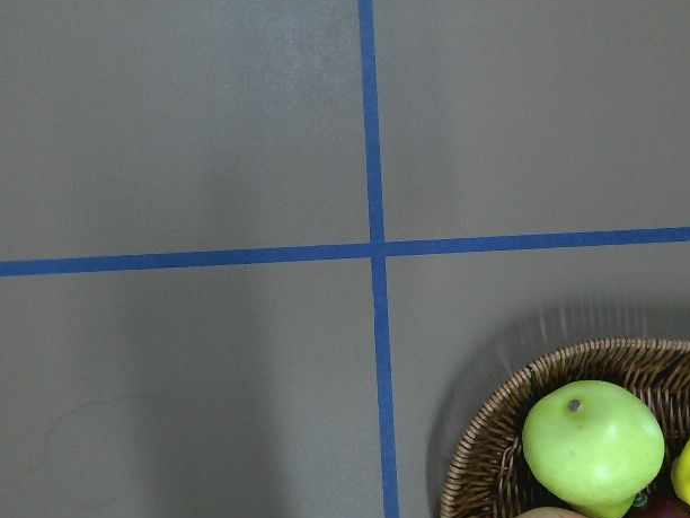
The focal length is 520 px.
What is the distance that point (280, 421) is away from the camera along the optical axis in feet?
1.16

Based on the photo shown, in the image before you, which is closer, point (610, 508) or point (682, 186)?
point (610, 508)

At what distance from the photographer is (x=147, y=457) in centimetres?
35.0

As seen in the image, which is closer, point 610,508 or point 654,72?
point 610,508

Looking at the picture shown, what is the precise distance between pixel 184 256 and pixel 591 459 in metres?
0.28

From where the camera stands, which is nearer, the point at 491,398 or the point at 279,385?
the point at 491,398

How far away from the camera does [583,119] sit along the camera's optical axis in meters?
0.37

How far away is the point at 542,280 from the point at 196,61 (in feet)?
0.94

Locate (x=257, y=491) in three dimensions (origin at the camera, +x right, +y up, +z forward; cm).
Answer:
(-5.9, -15.8, 35.2)

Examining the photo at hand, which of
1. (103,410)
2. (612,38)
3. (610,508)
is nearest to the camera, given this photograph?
(610,508)

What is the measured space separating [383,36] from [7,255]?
301 millimetres

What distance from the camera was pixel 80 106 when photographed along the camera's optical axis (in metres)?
0.36

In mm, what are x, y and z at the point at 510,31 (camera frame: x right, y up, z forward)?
(118, 163, 372)

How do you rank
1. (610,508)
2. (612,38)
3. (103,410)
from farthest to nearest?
(612,38) → (103,410) → (610,508)

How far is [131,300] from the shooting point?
35.4cm

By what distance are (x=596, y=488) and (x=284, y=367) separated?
202 mm

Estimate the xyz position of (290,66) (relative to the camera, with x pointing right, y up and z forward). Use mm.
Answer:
(-38, 135, 365)

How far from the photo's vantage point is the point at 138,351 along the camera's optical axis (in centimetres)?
35.3

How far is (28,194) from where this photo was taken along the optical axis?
355 mm

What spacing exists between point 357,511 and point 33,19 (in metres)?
0.41

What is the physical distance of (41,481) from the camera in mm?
347

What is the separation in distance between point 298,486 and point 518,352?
0.581 feet

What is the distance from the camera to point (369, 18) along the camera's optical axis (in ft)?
1.21
